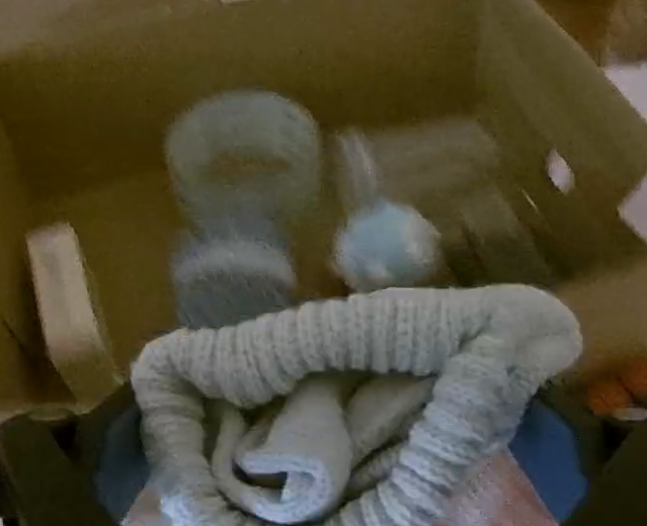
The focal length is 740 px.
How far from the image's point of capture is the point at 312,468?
11.4cm

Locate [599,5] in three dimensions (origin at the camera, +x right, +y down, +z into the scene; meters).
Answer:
(0.226, -0.208, 0.547)

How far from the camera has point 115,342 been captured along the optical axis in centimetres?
35.3

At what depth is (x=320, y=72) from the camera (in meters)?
0.405

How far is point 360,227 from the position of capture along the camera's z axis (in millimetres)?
343

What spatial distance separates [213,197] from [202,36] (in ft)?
0.288

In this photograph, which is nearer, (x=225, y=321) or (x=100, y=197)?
(x=225, y=321)

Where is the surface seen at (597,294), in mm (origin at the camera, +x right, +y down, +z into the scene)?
(95, 12, 244)

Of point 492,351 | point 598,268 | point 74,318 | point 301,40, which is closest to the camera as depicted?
point 492,351

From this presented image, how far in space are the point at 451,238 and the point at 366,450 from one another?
0.771 ft

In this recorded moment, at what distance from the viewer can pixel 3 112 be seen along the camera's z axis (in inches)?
14.26

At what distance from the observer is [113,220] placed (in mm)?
402

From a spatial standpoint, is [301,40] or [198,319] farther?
[301,40]

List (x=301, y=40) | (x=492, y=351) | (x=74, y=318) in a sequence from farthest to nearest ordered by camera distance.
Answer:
(x=301, y=40) → (x=74, y=318) → (x=492, y=351)

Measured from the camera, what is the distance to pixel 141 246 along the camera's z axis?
391 millimetres

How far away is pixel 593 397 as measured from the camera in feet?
0.967

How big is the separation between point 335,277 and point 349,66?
0.123 m

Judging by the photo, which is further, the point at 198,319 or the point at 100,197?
the point at 100,197

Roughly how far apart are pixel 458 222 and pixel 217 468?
0.835 ft

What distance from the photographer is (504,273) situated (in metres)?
0.321

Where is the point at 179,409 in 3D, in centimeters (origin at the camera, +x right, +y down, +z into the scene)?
(-2.3, 2.4, 11.5)

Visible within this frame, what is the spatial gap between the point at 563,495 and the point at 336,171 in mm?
329

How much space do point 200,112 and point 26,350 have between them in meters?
0.160
